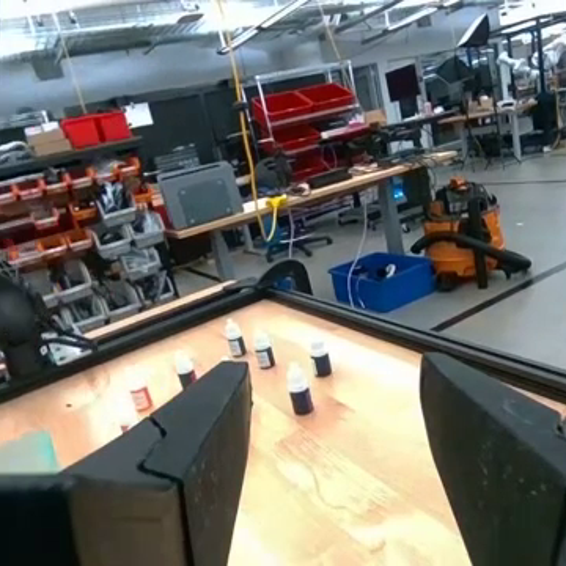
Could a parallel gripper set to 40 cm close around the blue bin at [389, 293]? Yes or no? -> No
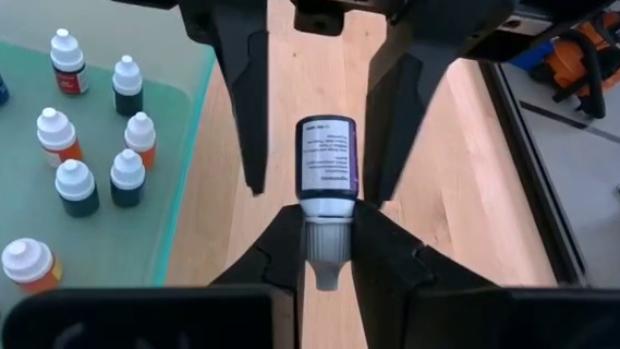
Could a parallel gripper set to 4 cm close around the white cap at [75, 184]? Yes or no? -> Yes
